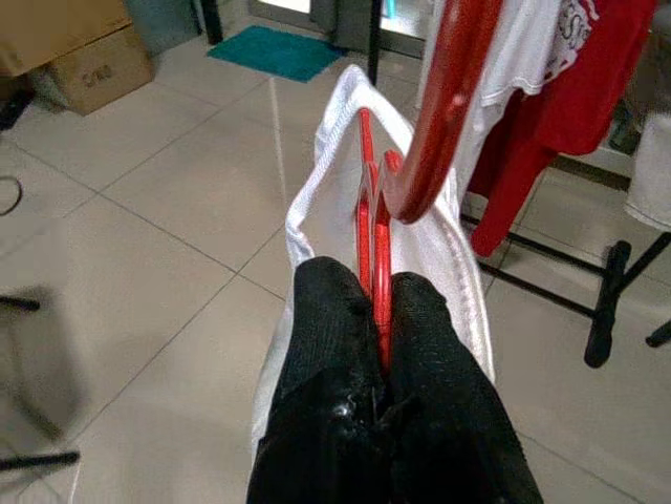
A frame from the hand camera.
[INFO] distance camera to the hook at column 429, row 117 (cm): 5.6
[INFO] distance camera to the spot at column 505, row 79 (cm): 63.0
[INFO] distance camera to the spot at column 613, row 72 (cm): 54.0
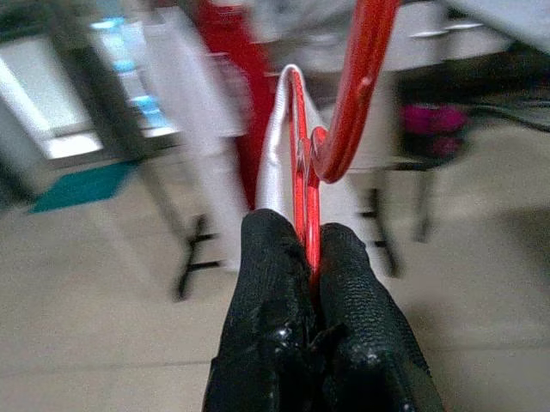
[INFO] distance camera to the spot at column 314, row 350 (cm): 6.1
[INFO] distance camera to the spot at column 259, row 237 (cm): 7.8
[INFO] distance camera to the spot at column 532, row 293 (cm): 88.6
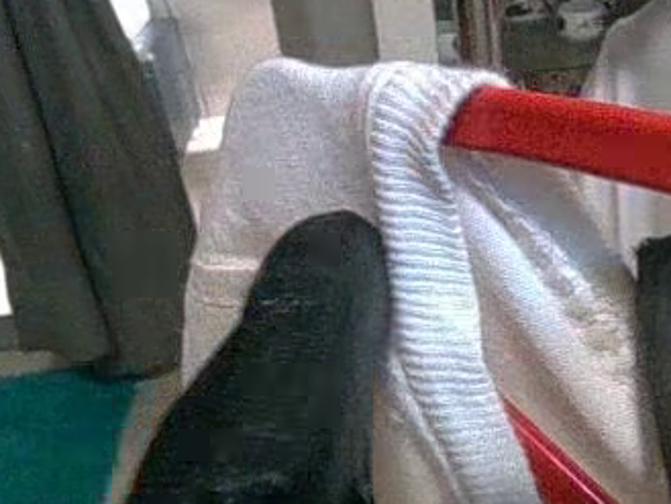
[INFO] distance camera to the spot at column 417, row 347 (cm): 9.3
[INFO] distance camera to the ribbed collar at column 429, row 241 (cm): 9.6
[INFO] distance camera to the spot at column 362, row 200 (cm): 10.5
